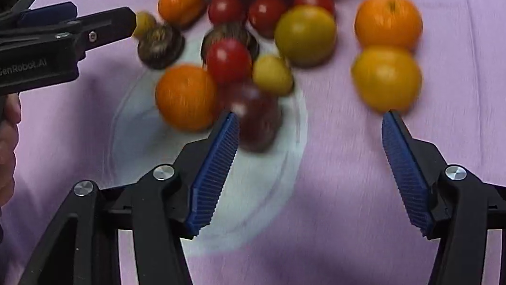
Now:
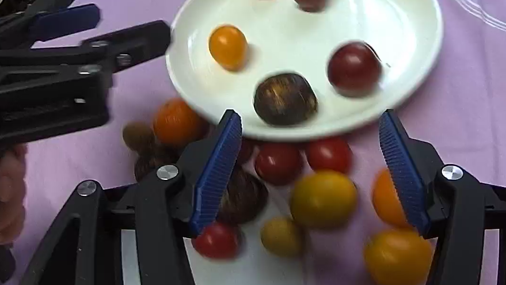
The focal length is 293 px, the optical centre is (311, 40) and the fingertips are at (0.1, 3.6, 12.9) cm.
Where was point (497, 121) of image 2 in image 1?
out of view
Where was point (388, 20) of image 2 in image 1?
out of view
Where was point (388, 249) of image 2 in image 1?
[375, 61]
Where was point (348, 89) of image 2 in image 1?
out of view
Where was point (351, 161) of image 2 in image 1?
[336, 15]
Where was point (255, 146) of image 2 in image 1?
[248, 9]
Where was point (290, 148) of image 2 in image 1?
out of view
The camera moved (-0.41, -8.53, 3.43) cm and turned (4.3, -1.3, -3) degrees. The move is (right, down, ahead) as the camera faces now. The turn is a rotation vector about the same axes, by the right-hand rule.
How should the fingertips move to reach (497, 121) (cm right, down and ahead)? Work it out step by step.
Same point in image 1: out of view, so can't triangulate
Estimated depth ≈ 19.0 cm
Right of the camera ≈ 14.6 cm
Down from the camera ≈ 6.3 cm
From the fingertips = (right, down, depth) - fingertips = (14.6, 6.3, 19.0) - (0.1, 3.6, 12.9) = (14.5, 2.7, 6.1) cm
Between the fingers? no
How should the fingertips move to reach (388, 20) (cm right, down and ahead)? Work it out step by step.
Same point in image 1: out of view, so can't triangulate
Estimated depth ≈ 27.9 cm
Right of the camera ≈ 7.6 cm
Down from the camera ≈ -2.0 cm
From the fingertips = (right, down, depth) - fingertips = (7.6, -2.0, 27.9) - (0.1, 3.6, 12.9) = (7.5, -5.6, 15.0) cm
Between the fingers? no
